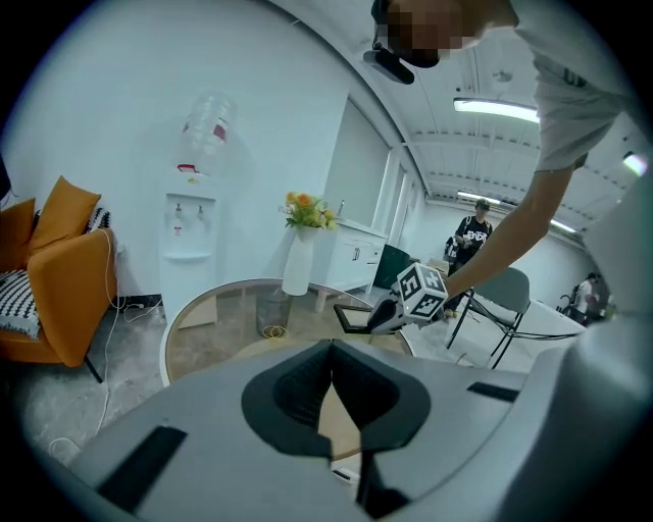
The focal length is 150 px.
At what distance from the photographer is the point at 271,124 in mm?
927

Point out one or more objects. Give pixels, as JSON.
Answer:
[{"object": "orange armchair", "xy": [61, 274]}, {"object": "small glass", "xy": [272, 312]}, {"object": "water dispenser", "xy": [188, 255]}]

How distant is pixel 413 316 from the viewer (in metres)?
0.266

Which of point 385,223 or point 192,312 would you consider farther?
point 385,223

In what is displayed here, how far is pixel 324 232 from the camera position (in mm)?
1210

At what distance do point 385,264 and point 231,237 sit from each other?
1.974 m

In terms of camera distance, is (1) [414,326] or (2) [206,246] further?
(1) [414,326]

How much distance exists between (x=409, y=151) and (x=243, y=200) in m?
3.480

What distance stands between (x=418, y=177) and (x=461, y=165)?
3.791 ft

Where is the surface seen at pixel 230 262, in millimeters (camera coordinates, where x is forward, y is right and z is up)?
(1061, -773, -1)

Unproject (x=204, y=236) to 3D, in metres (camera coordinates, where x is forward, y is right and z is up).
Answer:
(0.656, -0.646, 0.135)

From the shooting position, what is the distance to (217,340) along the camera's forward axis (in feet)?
0.857

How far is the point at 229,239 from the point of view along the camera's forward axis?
1010mm

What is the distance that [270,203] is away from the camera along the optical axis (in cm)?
116.6

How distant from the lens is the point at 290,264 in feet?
1.635

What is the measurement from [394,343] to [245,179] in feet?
4.195

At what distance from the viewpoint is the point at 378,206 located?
8.984ft

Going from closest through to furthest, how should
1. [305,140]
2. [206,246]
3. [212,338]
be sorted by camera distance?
[212,338] < [206,246] < [305,140]
